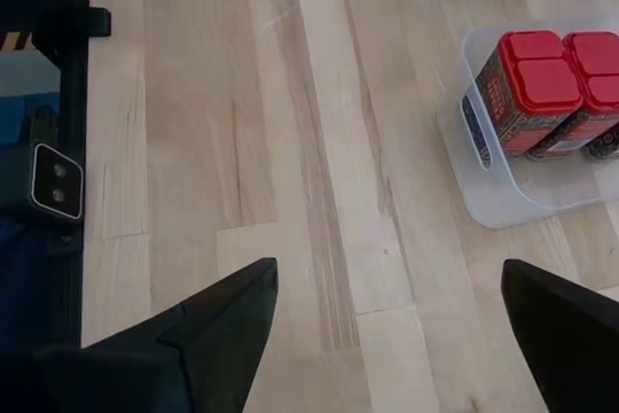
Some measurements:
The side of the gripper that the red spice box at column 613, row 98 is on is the right.
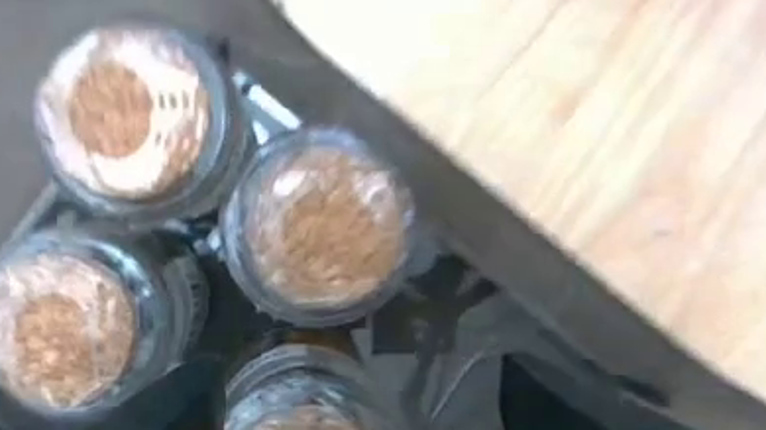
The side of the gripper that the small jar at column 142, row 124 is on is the left.
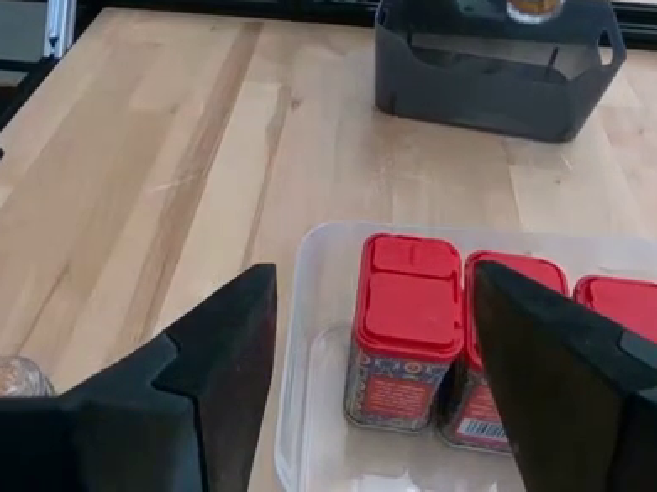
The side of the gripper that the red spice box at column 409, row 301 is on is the right.
